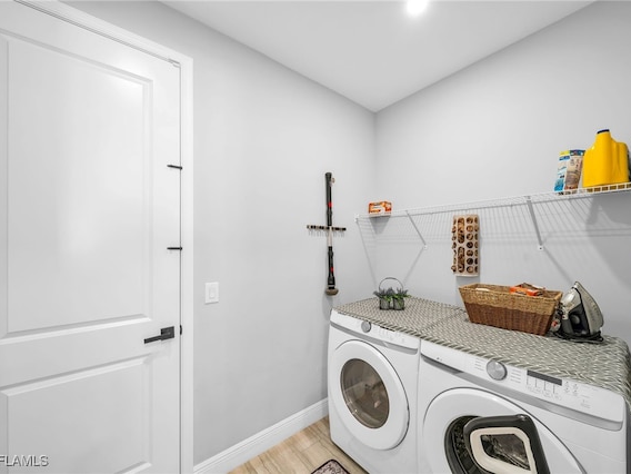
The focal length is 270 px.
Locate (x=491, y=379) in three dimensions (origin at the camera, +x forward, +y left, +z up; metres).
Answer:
(1.05, -0.71, -0.57)

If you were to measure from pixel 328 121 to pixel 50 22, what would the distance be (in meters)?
1.60

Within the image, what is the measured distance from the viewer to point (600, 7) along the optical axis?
134 cm

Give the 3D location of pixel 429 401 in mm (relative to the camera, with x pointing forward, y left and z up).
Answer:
(1240, -538, -768)

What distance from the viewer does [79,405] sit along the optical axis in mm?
1247

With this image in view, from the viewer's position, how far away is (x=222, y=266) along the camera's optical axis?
5.45 ft

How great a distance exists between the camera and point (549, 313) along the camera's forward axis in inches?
48.2

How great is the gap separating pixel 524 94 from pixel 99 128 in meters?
2.36

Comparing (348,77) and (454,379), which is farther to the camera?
(348,77)

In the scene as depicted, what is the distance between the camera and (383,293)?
188cm

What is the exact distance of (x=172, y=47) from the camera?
1504 mm

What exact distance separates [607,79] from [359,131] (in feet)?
5.20

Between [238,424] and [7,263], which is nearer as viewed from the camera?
[7,263]

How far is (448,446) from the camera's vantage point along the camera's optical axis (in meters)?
1.16

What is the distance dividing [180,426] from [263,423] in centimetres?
56

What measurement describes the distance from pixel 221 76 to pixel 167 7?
39cm

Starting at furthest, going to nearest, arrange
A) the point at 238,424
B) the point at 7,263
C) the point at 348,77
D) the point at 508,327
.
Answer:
the point at 348,77
the point at 238,424
the point at 508,327
the point at 7,263

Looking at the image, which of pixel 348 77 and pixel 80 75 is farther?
pixel 348 77

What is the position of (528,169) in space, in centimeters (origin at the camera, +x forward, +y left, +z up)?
(161, -132, 42)

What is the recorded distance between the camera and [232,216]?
5.58 ft

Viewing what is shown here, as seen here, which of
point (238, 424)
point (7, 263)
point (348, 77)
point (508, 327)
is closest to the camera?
point (7, 263)

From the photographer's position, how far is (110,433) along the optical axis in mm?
1310

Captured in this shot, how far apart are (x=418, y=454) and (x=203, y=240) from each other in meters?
1.58
